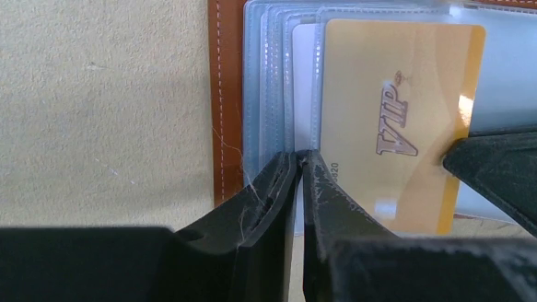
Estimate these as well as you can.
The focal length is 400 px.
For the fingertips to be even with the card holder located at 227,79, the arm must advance seventeen millimetres.
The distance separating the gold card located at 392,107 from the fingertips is forty millimetres.
